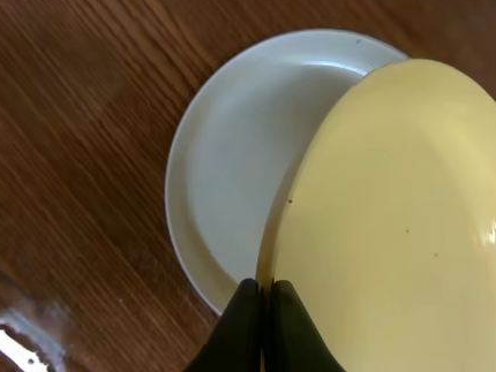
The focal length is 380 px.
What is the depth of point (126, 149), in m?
0.216
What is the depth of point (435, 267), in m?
0.155
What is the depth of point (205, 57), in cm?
22.5
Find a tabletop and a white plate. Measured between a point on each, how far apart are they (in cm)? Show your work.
Tabletop: at (32, 95), depth ≈ 20.8 cm
White plate: at (230, 165), depth ≈ 22.1 cm
Gap across the image ≈ 11.6 cm
Depth gap = 22.1 − 20.8 = 1.3 cm
Straight-line distance = √(gap across the image² + depth gap²) = √(11.6² + 1.3²) = 11.7 cm
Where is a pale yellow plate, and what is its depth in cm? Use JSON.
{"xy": [415, 234], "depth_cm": 15.1}
